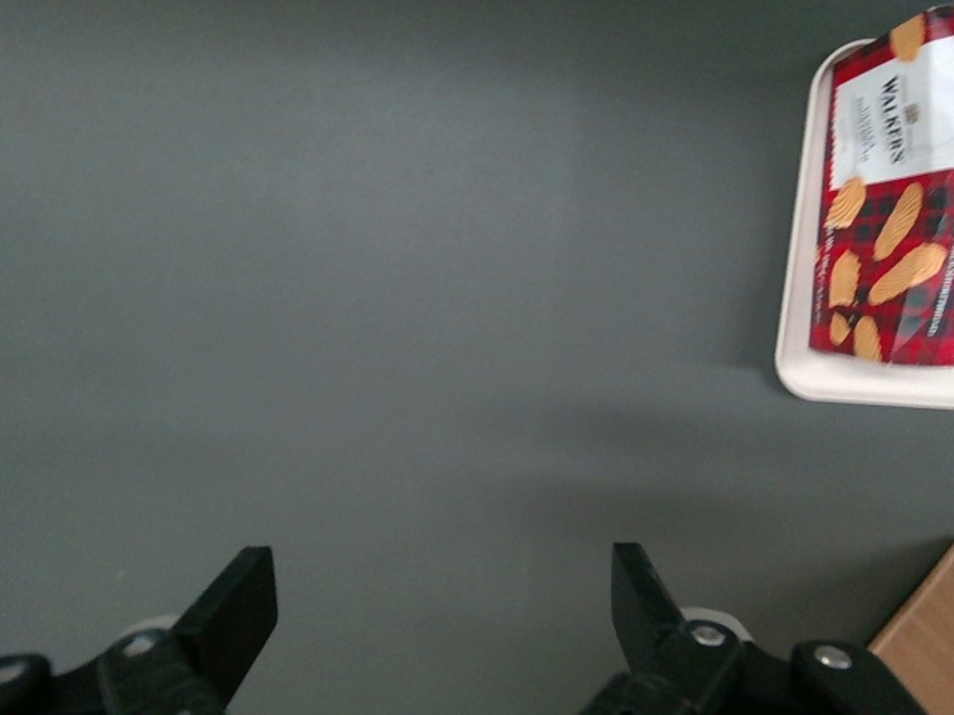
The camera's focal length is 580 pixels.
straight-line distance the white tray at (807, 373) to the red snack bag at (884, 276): 107 mm
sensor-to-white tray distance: 469 mm
